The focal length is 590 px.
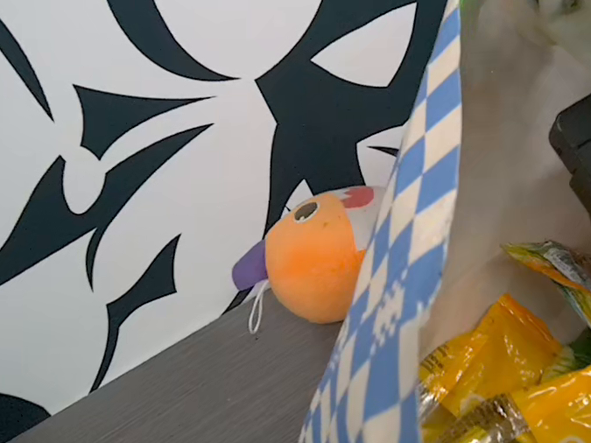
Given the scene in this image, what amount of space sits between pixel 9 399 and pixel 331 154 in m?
0.386

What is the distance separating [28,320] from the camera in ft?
2.026

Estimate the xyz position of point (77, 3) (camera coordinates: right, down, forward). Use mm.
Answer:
(-172, -169, 510)

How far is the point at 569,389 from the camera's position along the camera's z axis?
0.226 meters

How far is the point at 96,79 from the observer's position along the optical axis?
0.539m

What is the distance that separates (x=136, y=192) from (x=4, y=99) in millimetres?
126

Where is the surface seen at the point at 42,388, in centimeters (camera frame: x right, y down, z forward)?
(-24.1, 15.2, 64.8)

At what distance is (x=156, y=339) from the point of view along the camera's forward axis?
0.654m

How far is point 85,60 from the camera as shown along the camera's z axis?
0.530 meters

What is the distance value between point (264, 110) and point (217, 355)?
0.220 metres

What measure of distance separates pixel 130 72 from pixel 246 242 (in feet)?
0.632

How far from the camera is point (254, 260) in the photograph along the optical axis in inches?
19.86

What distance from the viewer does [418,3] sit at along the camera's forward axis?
565 millimetres

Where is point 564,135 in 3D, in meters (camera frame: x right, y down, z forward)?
(0.098, -0.029, 0.198)

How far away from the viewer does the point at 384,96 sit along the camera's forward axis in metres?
0.597

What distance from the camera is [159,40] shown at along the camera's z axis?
535mm
